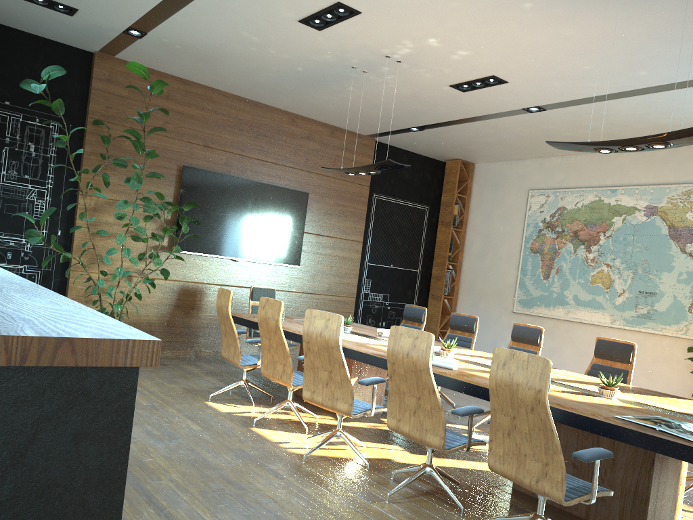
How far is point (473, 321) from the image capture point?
6.96m

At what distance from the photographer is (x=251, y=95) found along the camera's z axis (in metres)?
8.35

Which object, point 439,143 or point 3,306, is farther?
point 439,143

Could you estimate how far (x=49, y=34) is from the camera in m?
6.86

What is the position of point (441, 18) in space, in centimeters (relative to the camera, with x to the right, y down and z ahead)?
(82, -233, 520)

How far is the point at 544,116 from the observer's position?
760cm

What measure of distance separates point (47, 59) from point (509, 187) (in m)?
7.20

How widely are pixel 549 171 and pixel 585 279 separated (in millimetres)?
1913

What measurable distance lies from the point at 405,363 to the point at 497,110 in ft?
16.0

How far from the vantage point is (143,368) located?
7.14 m

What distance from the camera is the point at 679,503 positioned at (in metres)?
3.92

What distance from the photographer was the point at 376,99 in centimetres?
780

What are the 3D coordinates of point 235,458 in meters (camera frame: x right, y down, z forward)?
(-0.80, 1.23, 4.31)

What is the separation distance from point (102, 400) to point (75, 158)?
275 inches

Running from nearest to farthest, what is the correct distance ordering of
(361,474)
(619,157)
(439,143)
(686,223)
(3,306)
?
(3,306) → (361,474) → (686,223) → (619,157) → (439,143)

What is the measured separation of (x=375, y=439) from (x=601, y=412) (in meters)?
2.26

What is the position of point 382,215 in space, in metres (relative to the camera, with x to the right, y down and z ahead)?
(0.61, -1.24, 10.35)

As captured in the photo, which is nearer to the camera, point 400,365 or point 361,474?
point 400,365

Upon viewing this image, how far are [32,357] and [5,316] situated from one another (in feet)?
0.88

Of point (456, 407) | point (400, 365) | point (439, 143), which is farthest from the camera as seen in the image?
point (439, 143)

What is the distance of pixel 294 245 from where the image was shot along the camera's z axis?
9131 millimetres

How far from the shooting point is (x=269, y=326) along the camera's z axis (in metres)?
5.24

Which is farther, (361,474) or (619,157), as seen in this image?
(619,157)
